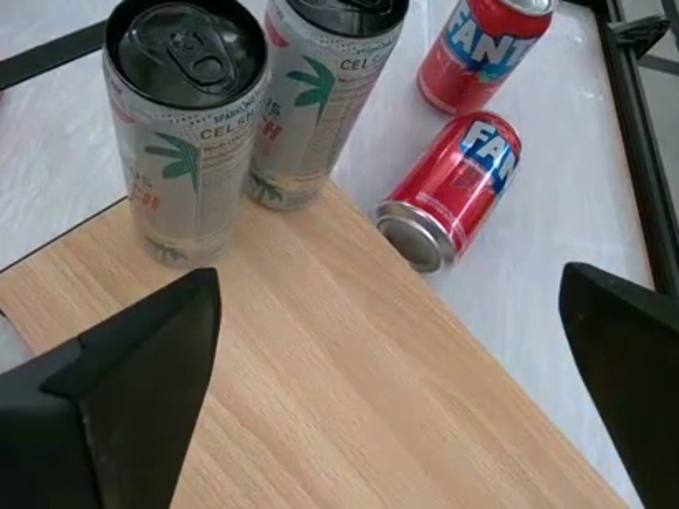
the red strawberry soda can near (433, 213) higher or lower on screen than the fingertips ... Higher.
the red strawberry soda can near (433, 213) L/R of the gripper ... Right.
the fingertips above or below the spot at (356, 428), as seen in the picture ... Above.
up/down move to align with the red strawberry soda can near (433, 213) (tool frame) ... Down by 6.7 cm.
